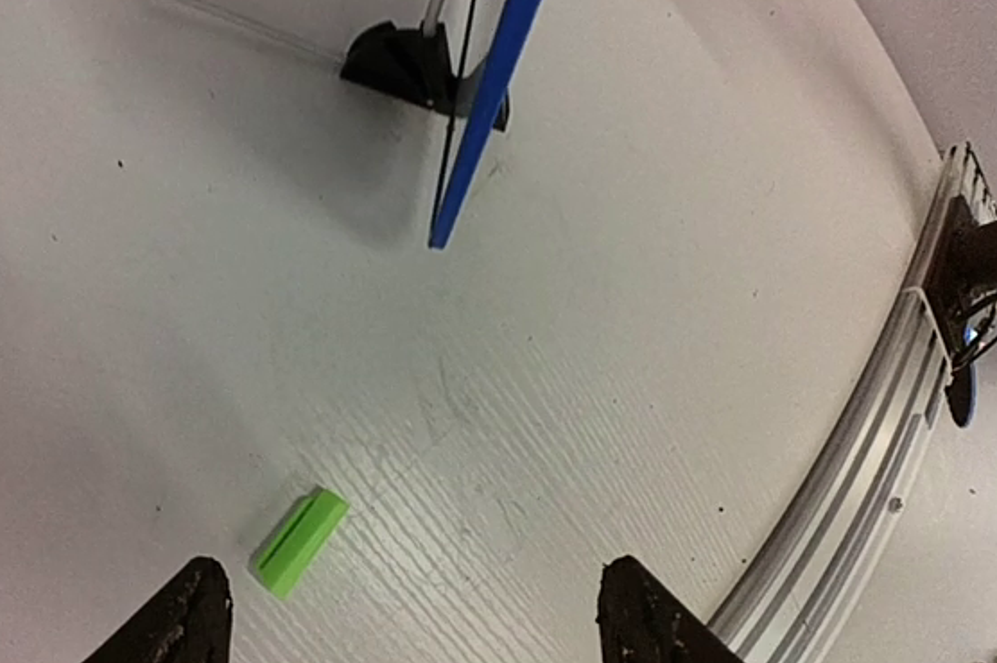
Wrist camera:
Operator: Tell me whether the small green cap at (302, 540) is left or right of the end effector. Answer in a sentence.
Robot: In the photo, the small green cap at (302, 540) is found to the left of the gripper.
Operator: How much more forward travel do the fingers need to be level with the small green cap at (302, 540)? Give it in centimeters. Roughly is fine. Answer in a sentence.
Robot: The along-axis distance from the fingertips to the small green cap at (302, 540) works out to 7 centimeters.
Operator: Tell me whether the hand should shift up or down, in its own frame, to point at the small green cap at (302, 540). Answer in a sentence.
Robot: For pointing at the small green cap at (302, 540), the required vertical shift in the gripper's frame is down.
